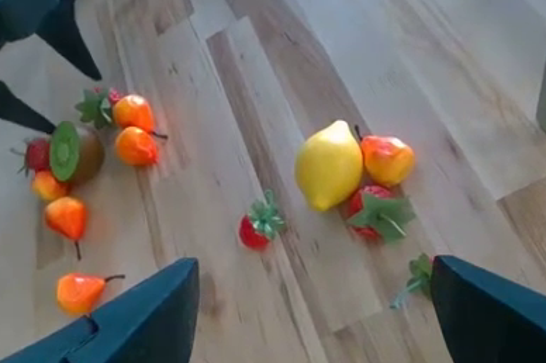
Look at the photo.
how far sideways is the yellow lemon from the tool tip
(in m) Round it. Use signs: + is right.
=> 0.02
How far away along the pointing direction is the yellow lemon from the gripper fingertips? (in m) Round it.
=> 0.18
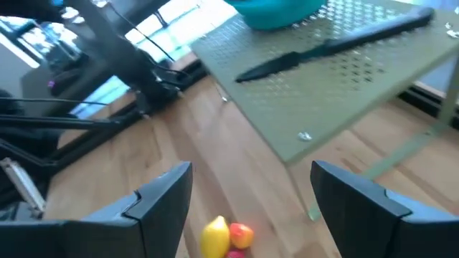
how far sideways is the black-handled knife from the tool tip
(in m) Round it. Positive means right.
=> 0.17
How far away along the pointing direction is the black-handled knife from the gripper fingertips? (in m) Round it.
=> 0.16
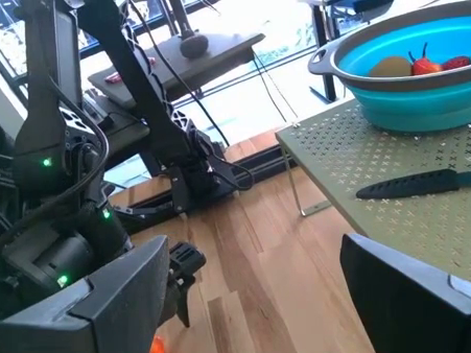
how far sideways is the bowl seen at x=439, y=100 from the tool tip
(in m) Round it. Use signs: + is right.
=> 0.18
How far away along the pointing direction is the black-handled knife from the gripper fingertips? (in m) Round it.
=> 0.17
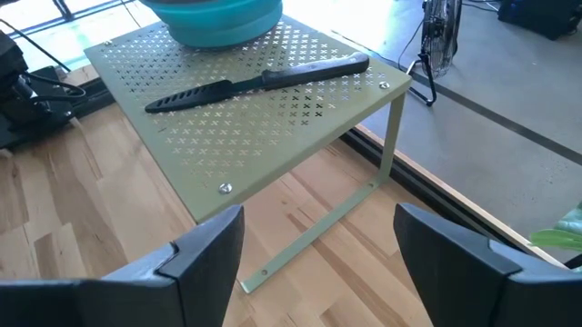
How far away along the pointing direction is the black-handled knife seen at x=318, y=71 from the gripper fingertips? (in m) Round it.
=> 0.20
